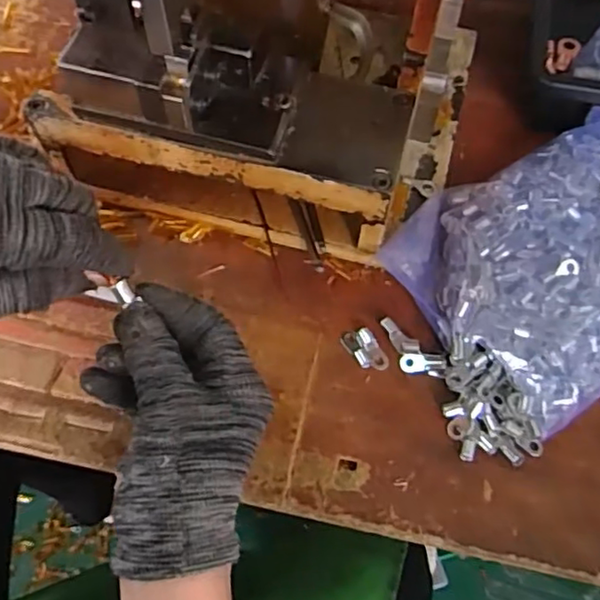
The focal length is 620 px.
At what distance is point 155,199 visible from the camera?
0.451 metres

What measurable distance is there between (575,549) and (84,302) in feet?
1.124

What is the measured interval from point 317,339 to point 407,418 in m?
0.078

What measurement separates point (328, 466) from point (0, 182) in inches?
9.41

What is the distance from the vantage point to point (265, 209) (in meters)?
0.444

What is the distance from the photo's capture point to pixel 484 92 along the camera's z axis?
0.520m

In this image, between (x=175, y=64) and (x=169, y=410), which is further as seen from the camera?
(x=175, y=64)

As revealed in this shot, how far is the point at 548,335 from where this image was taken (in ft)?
1.280

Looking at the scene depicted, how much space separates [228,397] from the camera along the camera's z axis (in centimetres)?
29.4

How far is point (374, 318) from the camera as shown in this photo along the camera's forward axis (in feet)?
1.381

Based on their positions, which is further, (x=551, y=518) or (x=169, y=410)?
(x=551, y=518)

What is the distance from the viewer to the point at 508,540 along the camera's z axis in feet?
1.168

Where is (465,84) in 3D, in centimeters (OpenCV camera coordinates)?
(13.4, -17.4, 50.3)

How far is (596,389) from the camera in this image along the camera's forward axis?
386 mm

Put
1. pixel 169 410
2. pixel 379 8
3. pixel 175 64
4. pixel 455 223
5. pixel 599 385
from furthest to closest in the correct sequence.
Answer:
pixel 379 8 → pixel 455 223 → pixel 599 385 → pixel 175 64 → pixel 169 410

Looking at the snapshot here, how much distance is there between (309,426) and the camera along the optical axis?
38.8cm

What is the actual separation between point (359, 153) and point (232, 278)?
0.410 ft

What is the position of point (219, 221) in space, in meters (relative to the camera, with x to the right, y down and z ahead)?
(-0.058, -0.056, 0.447)

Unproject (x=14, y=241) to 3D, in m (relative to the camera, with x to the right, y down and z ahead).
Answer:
(-0.113, -0.023, 0.247)

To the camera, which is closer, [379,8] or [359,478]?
[359,478]

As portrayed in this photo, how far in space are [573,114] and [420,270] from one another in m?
0.178

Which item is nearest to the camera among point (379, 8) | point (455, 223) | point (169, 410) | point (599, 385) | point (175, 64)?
point (169, 410)

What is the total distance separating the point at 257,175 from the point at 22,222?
170 millimetres
